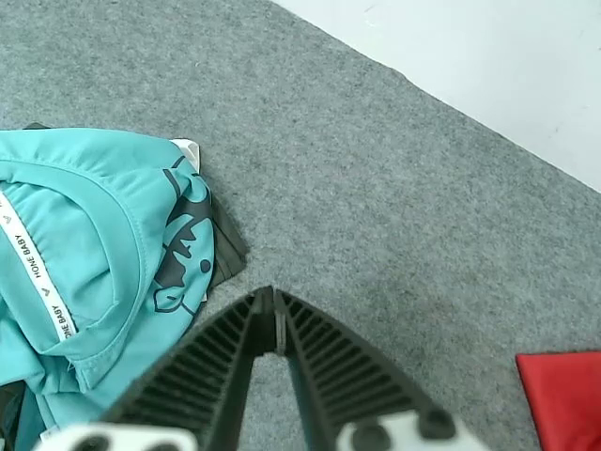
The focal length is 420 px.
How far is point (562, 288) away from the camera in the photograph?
1.329 ft

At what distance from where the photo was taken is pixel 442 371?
35.1cm

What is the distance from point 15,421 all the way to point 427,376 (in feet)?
0.954

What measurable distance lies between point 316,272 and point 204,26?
282 mm

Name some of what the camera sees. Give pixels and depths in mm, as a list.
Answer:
- teal shirt [84, 244]: 261 mm

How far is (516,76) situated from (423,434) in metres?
0.422

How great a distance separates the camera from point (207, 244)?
1.054ft

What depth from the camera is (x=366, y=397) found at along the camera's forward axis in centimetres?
8.3

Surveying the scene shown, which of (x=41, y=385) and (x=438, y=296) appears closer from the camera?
(x=41, y=385)

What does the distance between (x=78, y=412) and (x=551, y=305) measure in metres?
0.398

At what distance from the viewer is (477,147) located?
1.481 feet

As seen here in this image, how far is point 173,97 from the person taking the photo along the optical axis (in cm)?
40.3

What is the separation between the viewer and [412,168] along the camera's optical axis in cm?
42.5

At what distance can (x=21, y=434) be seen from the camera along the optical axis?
25.4 cm

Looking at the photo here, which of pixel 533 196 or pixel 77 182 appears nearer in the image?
pixel 77 182

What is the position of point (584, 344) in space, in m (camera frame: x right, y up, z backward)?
(0.261, -0.107, -0.387)

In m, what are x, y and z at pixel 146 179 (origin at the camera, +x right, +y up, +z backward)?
(-0.104, 0.032, -0.292)

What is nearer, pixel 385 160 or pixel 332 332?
pixel 332 332
